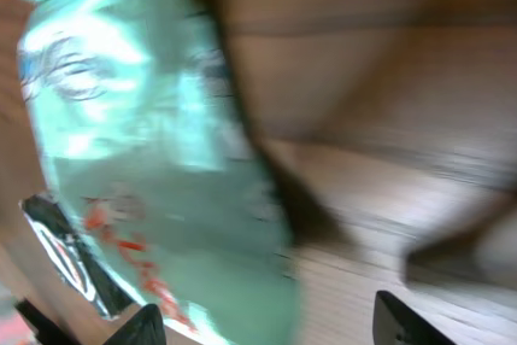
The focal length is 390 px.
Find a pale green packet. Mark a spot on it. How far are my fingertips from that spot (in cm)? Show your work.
Where the fingertips would meet: at (257, 331), depth ≈ 9.5 cm
Pale green packet: at (156, 176), depth ≈ 9.1 cm
Forward = object depth − fingertip depth = 9.1 − 9.5 = -0.4 cm
Right of the fingertips ≈ -2.4 cm
Down from the fingertips ≈ -3.7 cm
Straight-line distance = √(forward² + right² + down²) = √((-0.4)² + (-2.4)² + (-3.7)²) = 4.4 cm
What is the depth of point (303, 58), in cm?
8.4
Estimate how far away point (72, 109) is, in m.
0.083
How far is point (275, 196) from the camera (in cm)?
11.3
